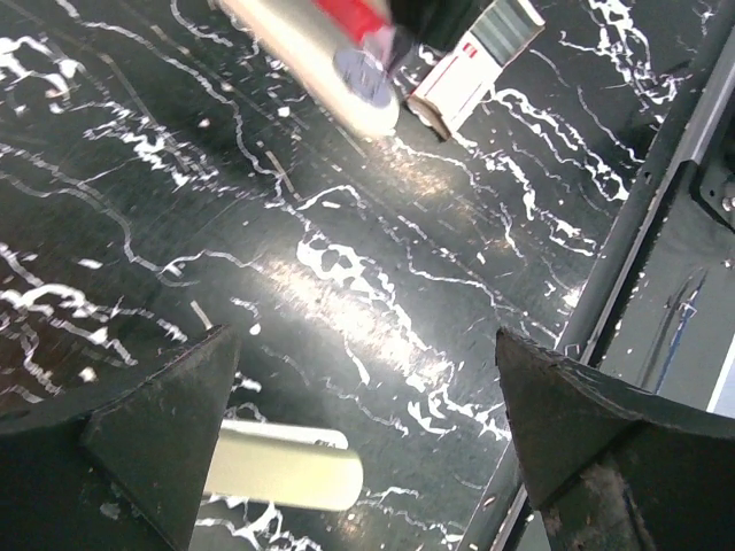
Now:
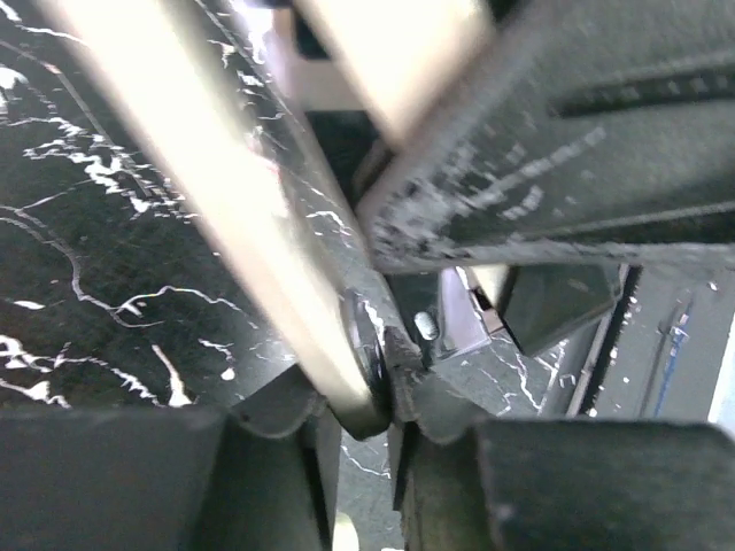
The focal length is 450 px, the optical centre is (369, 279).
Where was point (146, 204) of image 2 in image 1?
[185, 179]
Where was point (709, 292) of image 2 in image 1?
[723, 269]
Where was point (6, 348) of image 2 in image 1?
[72, 299]
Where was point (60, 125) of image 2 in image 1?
[113, 109]
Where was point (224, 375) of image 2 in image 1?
[252, 330]
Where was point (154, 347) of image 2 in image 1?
[192, 303]
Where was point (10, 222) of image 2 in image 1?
[73, 194]
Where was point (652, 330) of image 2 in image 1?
[660, 305]
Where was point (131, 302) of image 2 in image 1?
[173, 264]
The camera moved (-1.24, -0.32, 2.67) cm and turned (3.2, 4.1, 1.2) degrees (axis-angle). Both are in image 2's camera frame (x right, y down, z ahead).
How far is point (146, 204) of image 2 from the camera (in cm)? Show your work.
Same point in image 1: (185, 179)
Lens distortion: small
Corrected for the turn = (185, 179) rotated by (-3.2, -4.1, -1.2) degrees = (147, 207)
Parallax in y = 207 - 204 = 3 px, too small to triangulate
Depth by eye ≈ 22.7 cm
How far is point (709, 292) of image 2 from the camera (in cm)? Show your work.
Same point in image 1: (723, 269)
Lens distortion: small
Corrected for the turn = (723, 269) rotated by (-3.2, -4.1, -1.2) degrees = (674, 287)
Parallax in x = 674 - 709 = -35 px
Pixels from centre = 674 - 369 = 305 px
Depth = (focal length * move right - pixels from centre * move ahead) / parallax = (450 * (-1.24) - 305 * 2.67) / (-35) = (-558 - 814.35) / (-35) = -1372.35 / (-35) = 39.2 cm
